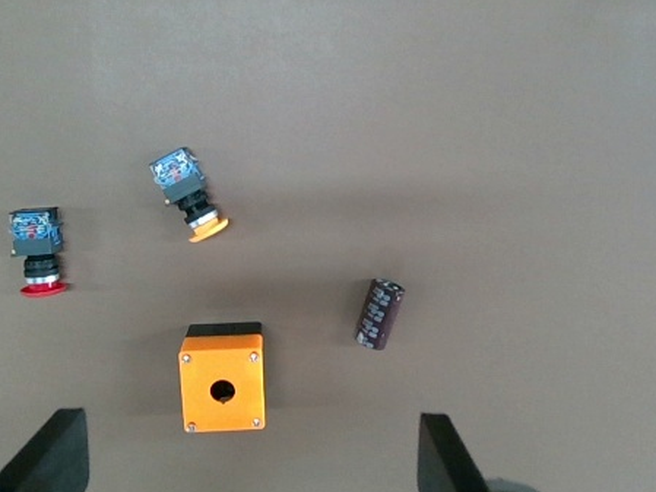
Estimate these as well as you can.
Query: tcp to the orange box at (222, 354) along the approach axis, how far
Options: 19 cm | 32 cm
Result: 32 cm
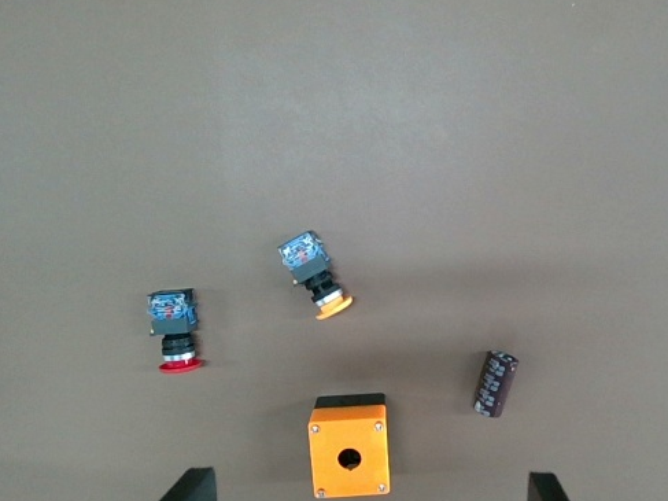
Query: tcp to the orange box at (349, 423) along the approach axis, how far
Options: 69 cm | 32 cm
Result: 32 cm
